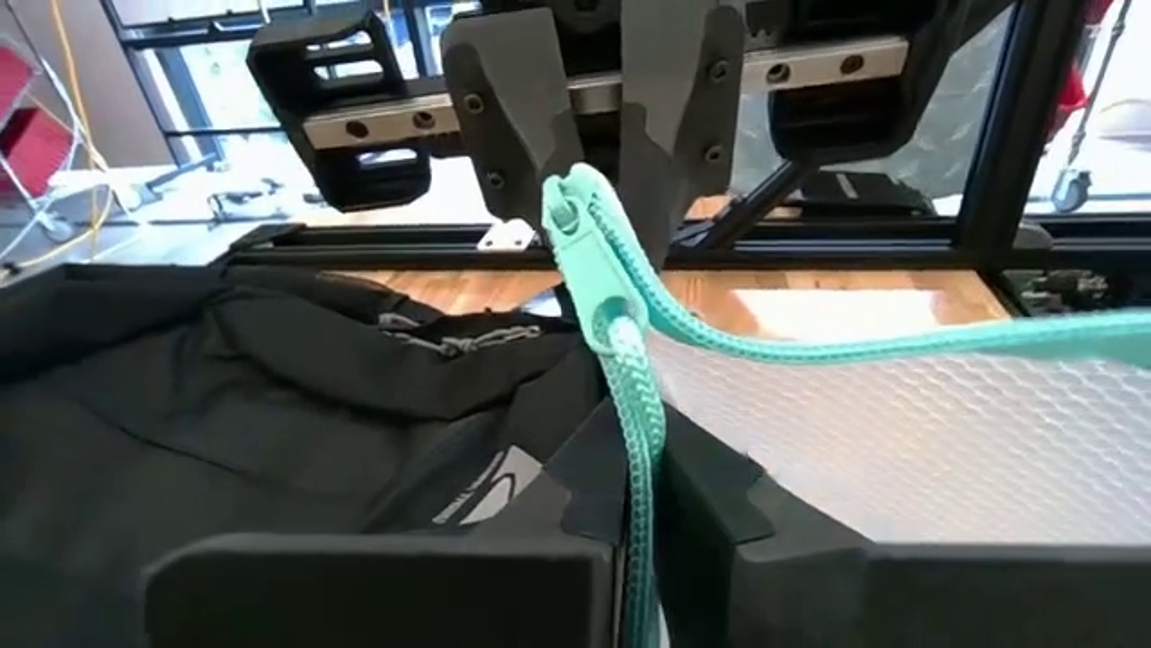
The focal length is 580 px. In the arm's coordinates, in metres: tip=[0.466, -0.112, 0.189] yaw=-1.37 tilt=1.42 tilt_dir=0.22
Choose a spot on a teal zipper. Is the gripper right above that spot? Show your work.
Teal zipper: at (619, 389)
Going straight down, the gripper lands at: (634, 430)
Error right in the image ~ -0.003 m
Error up in the image ~ -0.015 m (as if seen from straight overhead; perspective puts the point's pixel above the landing spot)
Image right, in the arm's axes = (cos(yaw), sin(yaw)) = (cos(-1.37), sin(-1.37)) = (0.199, -0.980)
Image up, in the arm's axes = (-sin(yaw), cos(yaw)) = (0.980, 0.199)
Move = error right * image right + error up * image up = -0.003 * (0.199, -0.980) + (-0.015) * (0.980, 0.199) = (-0.015, 0.000) m
Target = tip + move = (0.466, -0.112) + (-0.015, 0.000) = (0.451, -0.112) m
Distance to move = sqrt((-0.015)**2 + 0.000**2) = 0.015 m
Lined up (within 0.02 m)? 0.015 < 0.02, so yes
